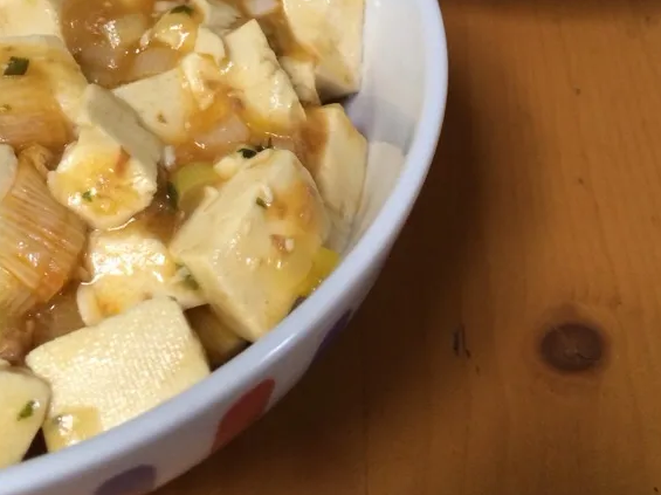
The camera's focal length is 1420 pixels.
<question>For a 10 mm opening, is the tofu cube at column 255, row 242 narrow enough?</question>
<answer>No</answer>
